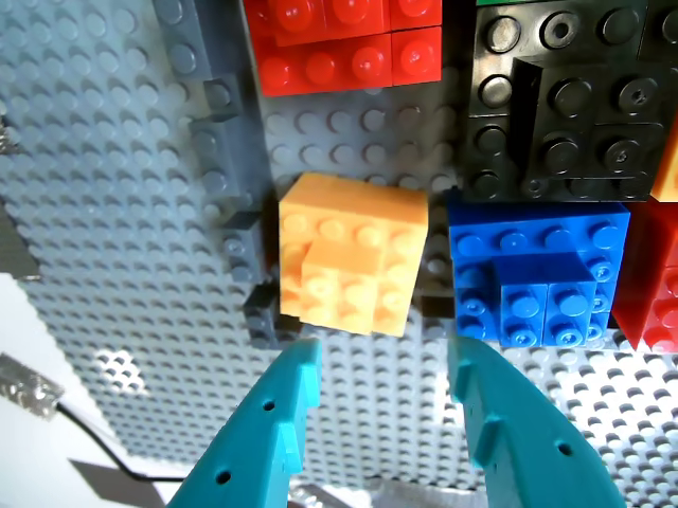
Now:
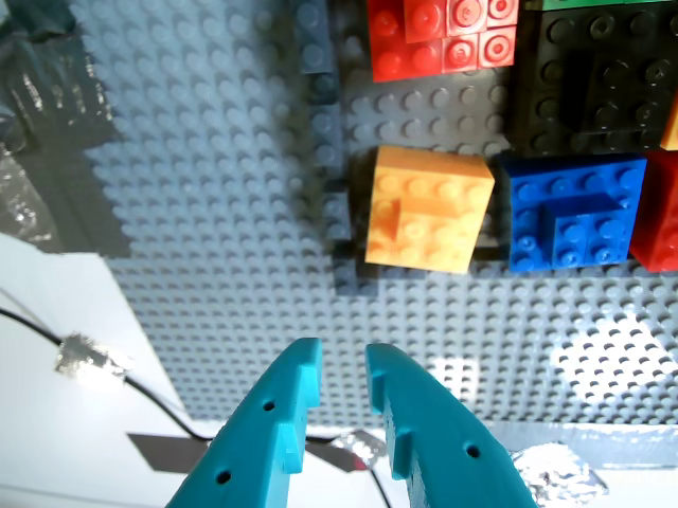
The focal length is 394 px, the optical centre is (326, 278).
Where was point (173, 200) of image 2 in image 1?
[77, 222]
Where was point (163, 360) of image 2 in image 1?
[92, 391]
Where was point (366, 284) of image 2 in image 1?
[285, 337]
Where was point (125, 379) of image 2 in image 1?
[57, 406]
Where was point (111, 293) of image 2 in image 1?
[31, 318]
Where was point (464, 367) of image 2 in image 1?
[423, 431]
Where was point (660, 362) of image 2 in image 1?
[656, 443]
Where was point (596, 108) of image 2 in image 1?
[548, 145]
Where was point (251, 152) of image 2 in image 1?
[158, 172]
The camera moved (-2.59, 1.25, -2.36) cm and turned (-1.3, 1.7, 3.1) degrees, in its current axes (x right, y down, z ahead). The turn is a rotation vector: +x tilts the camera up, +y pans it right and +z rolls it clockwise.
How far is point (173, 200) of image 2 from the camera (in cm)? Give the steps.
Match in image 1: (77, 222)
Lens distortion: small
With the camera's turn undone = (77, 222) rotated by (1.3, -1.7, -3.1) degrees = (57, 226)
Shift in x = 57 - 173 = -116 px
Pixels from centre = 57 - 326 = -269 px
Depth = (focal length · move right - pixels from centre · move ahead) / shift = (394 · (-2.59) - (-269) · (-2.36)) / (-116) = (-1020.46 - 634.84) / (-116) = -1655.3 / (-116) = 14.3 cm
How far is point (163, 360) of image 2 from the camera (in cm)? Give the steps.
Match in image 1: (92, 391)
Lens distortion: small
With the camera's turn undone = (92, 391) rotated by (1.3, -1.7, -3.1) degrees = (84, 396)
Shift in x = 84 - 163 = -79 px
Pixels from centre = 84 - 326 = -242 px
Depth = (focal length · move right - pixels from centre · move ahead) / shift = (394 · (-2.59) - (-242) · (-2.36)) / (-79) = (-1020.46 - 571.12) / (-79) = -1591.58 / (-79) = 20.1 cm
